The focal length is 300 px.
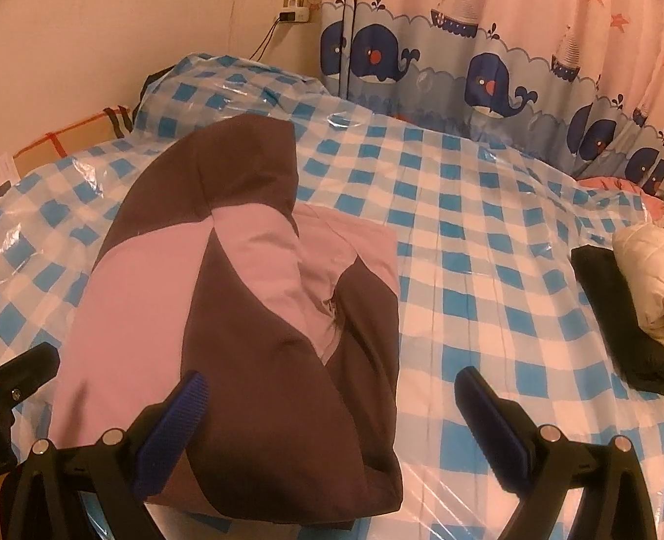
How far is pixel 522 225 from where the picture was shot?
23.44 inches

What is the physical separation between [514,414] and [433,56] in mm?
1072

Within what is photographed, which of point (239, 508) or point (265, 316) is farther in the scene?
point (265, 316)

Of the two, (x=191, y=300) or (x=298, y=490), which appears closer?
(x=298, y=490)

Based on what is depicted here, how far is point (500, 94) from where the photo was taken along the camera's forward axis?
2.419 feet

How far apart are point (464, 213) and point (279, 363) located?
23.56 inches

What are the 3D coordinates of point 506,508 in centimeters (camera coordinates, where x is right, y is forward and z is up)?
(17.2, 18.2, -23.0)

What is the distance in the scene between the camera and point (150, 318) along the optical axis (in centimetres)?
15.4

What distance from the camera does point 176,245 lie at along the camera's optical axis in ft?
0.628

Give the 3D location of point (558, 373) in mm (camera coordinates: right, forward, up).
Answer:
(320, 313, -142)

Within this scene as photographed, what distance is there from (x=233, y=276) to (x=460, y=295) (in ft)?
1.177

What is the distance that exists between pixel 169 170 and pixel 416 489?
0.377 meters

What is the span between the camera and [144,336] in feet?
0.482

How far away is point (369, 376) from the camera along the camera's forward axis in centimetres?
18.6

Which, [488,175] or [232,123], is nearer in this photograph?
[232,123]

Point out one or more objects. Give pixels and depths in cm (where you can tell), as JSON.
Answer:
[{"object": "whale-print curtain", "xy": [477, 57], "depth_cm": 68.8}, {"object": "folded black garment", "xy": [624, 323]}]

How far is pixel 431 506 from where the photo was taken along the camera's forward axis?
193 millimetres

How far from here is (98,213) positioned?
445 millimetres
